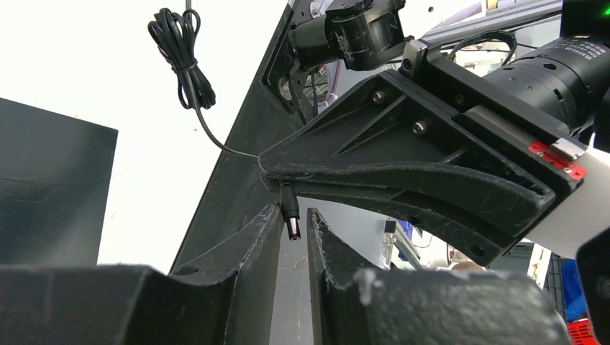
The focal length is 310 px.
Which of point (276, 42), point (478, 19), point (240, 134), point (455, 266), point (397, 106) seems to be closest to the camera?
point (397, 106)

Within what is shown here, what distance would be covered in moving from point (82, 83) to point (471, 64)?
655 millimetres

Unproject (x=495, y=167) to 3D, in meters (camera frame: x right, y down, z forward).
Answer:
(0.078, -0.003, 0.125)

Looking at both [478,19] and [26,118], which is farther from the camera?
[478,19]

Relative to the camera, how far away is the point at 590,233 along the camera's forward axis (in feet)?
0.417

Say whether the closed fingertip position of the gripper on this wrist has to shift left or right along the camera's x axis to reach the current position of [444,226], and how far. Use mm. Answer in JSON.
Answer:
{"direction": "right", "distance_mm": 73}

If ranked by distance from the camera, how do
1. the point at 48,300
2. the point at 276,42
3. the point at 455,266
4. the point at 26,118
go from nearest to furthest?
the point at 48,300 < the point at 26,118 < the point at 276,42 < the point at 455,266

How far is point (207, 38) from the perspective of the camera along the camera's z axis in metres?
0.320

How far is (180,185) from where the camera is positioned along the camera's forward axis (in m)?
0.288

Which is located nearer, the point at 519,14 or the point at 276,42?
the point at 276,42

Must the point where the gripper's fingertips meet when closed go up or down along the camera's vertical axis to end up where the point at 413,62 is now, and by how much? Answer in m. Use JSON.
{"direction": "up", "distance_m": 0.073}

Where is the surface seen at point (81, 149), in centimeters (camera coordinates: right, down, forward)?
(-14.2, -1.8, 19.8)

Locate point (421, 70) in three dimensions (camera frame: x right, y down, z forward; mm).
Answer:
(60, -53, 156)

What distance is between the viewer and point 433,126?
143mm

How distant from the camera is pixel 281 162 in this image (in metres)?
0.150

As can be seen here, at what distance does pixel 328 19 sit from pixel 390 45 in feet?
0.279

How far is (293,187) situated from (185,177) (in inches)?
6.79

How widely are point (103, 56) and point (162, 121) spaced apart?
64mm

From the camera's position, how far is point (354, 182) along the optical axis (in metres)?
0.145

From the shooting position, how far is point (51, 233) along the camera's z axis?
184 mm

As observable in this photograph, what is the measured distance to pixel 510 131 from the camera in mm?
128

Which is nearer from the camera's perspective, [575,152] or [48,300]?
[48,300]

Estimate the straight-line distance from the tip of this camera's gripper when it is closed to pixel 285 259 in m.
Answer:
0.282

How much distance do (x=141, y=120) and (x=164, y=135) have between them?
0.077ft

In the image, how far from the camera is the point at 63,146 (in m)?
0.190

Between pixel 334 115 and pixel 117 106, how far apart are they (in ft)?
0.595

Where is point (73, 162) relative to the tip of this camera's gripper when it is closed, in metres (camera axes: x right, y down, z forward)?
(-0.140, -0.026, 0.044)
